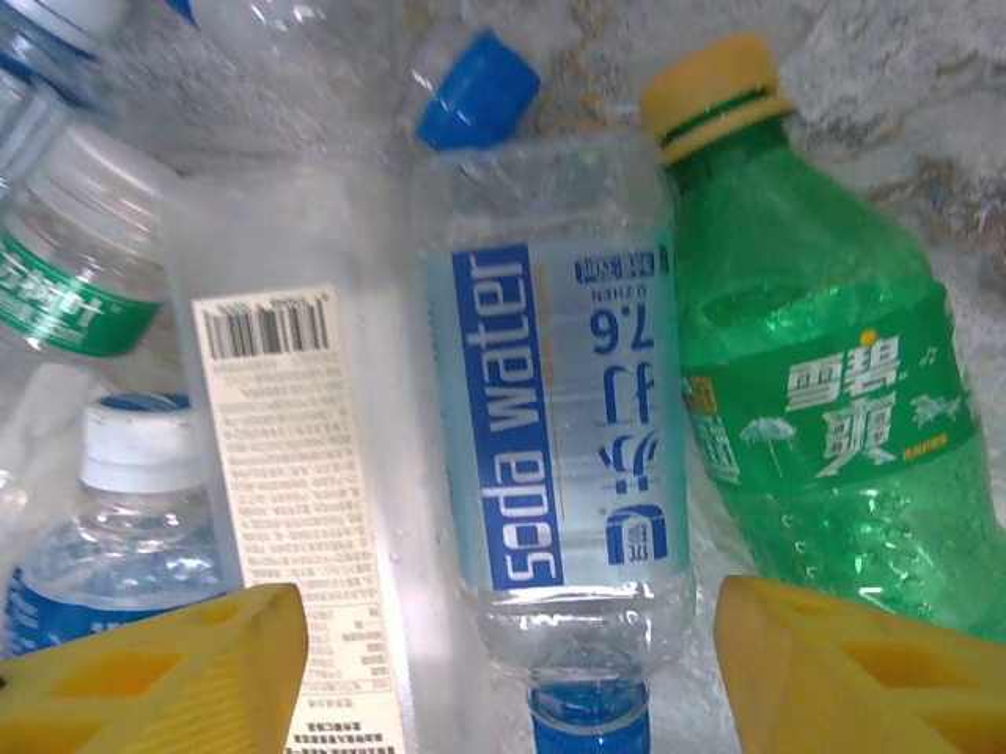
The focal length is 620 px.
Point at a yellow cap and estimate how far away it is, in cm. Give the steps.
Position in the image: (734, 66)
Endpoints: (693, 54), (727, 133)
Span in the image = √((727 − 693)² + (133 − 54)²) = 86 px
True span ≈ 1.9 cm
Depth = focal length × true span / span in the image = 620 × 1.9 / 86 = 13.7 cm
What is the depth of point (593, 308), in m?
0.12
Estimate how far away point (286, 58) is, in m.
0.18
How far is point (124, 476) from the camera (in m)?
0.16
